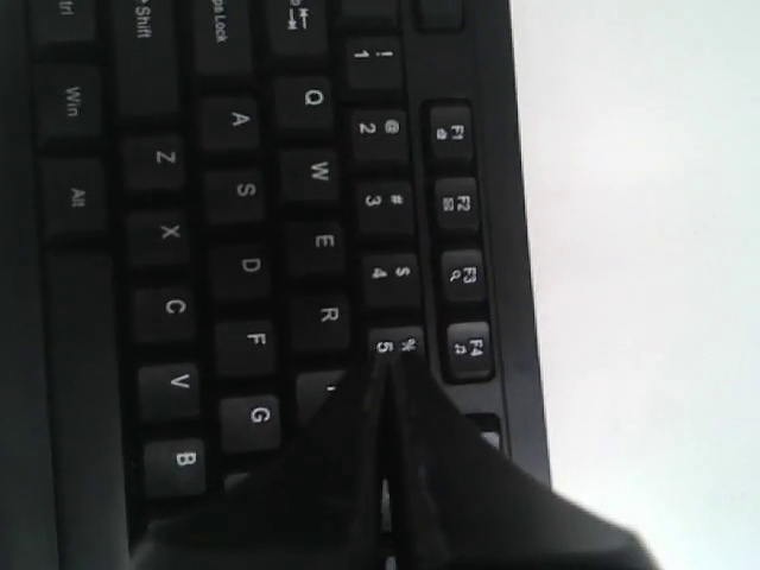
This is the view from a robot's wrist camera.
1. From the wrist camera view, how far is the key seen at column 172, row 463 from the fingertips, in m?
0.057 metres
